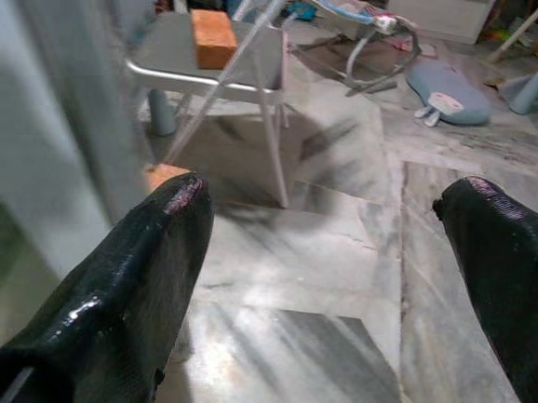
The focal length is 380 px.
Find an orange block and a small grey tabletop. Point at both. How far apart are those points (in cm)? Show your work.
Orange block: at (214, 38), depth ~ 88.0 cm
Small grey tabletop: at (168, 44), depth ~ 94.0 cm
Difference in the image plane ~ 12.9 cm
Depth difference = 94.0 - 88.0 = 6.0 cm
Straight-line distance = sqrt(difference in the image plane**2 + depth difference**2) = sqrt(12.9**2 + 6.0**2) = 14.2 cm
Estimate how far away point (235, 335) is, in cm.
85.1
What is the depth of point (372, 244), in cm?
108.1
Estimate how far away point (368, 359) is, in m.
0.85
